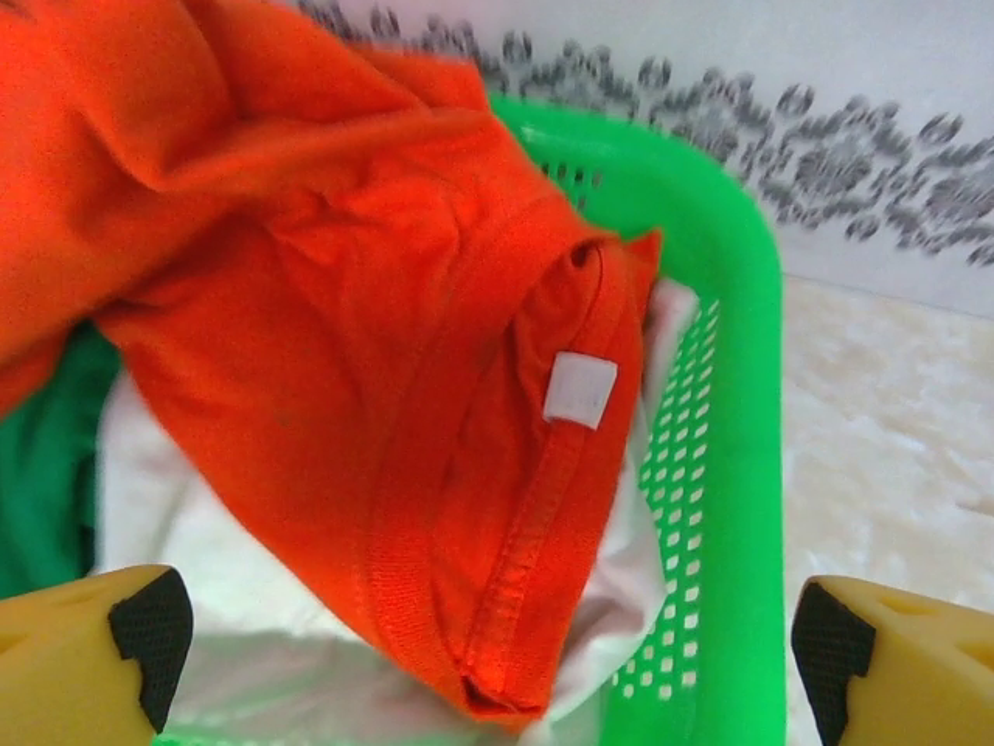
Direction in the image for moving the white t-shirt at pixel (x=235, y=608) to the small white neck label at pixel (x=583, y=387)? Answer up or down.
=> Up
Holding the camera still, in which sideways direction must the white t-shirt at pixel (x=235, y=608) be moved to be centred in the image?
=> Right
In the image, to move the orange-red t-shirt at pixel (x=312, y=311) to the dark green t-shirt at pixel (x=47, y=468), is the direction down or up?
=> Down
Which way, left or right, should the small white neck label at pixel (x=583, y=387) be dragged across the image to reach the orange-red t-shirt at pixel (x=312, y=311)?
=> Left
